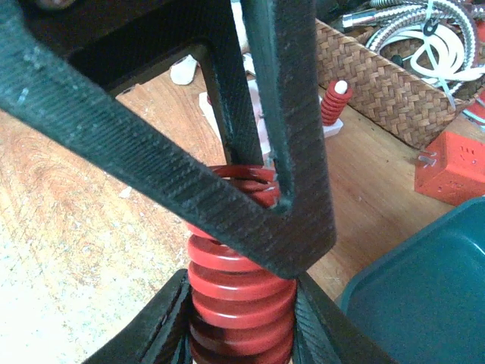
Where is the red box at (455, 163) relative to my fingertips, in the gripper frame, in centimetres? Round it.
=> Right: 23 cm, down: 6 cm, forward: 23 cm
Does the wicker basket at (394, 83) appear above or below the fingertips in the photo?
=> Above
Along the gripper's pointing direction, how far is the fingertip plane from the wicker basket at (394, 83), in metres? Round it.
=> About 0.31 m
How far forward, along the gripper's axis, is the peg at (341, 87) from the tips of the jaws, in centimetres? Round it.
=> About 29 cm
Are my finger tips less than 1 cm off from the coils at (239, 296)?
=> No
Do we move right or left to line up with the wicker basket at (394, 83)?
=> Right
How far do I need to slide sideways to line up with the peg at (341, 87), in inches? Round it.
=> Right: 4 in
